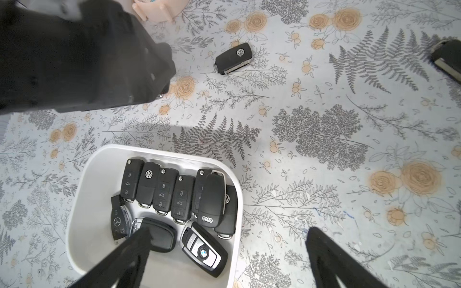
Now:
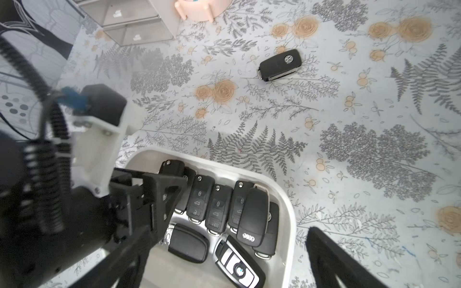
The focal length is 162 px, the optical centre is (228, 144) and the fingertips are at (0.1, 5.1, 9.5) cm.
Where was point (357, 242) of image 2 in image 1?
[307, 213]
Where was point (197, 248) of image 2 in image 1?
[164, 238]
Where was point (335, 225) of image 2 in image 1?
[288, 200]
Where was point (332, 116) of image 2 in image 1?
[281, 102]
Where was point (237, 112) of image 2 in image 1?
[198, 106]
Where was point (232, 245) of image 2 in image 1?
[196, 230]
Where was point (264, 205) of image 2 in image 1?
[221, 188]
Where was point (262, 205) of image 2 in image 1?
[219, 188]
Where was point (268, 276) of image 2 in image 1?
[230, 254]
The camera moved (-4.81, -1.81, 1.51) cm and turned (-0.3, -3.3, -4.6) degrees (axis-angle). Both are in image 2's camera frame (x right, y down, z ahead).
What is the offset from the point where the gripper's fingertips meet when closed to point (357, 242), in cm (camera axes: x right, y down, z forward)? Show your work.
In image 1: (307, 213)
Lens distortion: small
Without the rotation = (307, 213) rotated by (0.3, 3.3, 4.6) degrees = (313, 221)
Parallax in x = 313 - 357 = -44 px
Pixels from centre = 313 - 228 = 85 px
Depth = (focal length · move right - pixels from centre · move ahead) / parallax = (162 · (-4.81) - 85 · 1.51) / (-44) = (-779.22 - 128.35) / (-44) = -907.57 / (-44) = 20.6 cm
Right of the camera ≈ 16.5 cm
Down from the camera ≈ 11.7 cm
From the fingertips = (right, down, depth) - fingertips = (16.5, 11.7, 20.6) - (0.1, 5.1, 9.5) = (16.4, 6.6, 11.1) cm
Is that point where the fingertips would close? no
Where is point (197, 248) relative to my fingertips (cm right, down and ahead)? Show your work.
In image 1: (164, 238)
Lens distortion: small
Without the rotation = (164, 238) rotated by (0.3, 3.3, 4.6) degrees = (168, 230)
Parallax in x = 168 - 197 = -29 px
Pixels from centre = 168 - 228 = -60 px
Depth = (focal length · move right - pixels from centre · move ahead) / parallax = (162 · (-4.81) - (-60) · 1.51) / (-29) = (-779.22 - (-90.6)) / (-29) = -688.62 / (-29) = 23.7 cm
Right of the camera ≈ -4.4 cm
Down from the camera ≈ 14.3 cm
From the fingertips = (right, down, depth) - fingertips = (-4.4, 14.3, 23.7) - (0.1, 5.1, 9.5) = (-4.5, 9.2, 14.2) cm
Is that point where the fingertips would close? no
